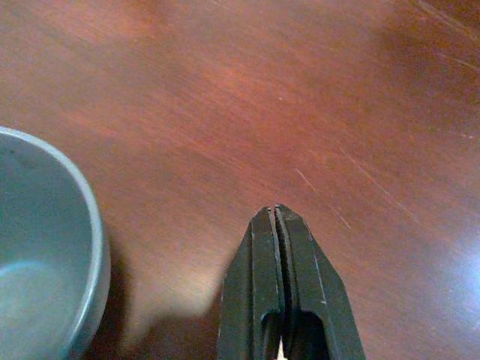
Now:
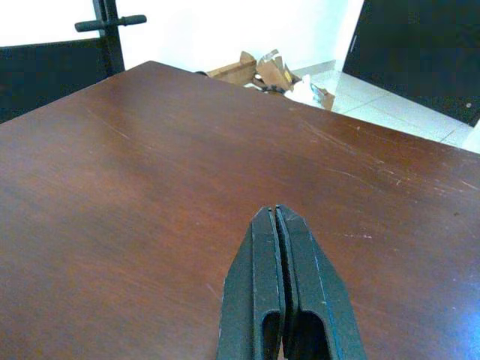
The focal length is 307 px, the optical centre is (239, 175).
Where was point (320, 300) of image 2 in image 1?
on the gripper
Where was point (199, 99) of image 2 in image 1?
out of view
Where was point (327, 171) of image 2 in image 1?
[440, 55]
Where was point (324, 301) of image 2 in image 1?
on the gripper
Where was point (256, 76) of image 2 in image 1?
out of view
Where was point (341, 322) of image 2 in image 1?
on the gripper
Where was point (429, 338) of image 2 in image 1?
out of view
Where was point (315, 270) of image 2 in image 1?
on the gripper
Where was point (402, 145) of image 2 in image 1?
out of view
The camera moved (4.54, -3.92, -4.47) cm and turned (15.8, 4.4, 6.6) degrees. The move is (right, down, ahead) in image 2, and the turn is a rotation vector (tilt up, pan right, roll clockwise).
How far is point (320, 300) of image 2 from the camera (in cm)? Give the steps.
In image 1: it moves with the camera, so can't triangulate
Depth by eye ≈ 6.9 cm
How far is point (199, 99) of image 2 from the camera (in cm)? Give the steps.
In image 1: out of view, so can't triangulate
Depth by eye ≈ 45.4 cm
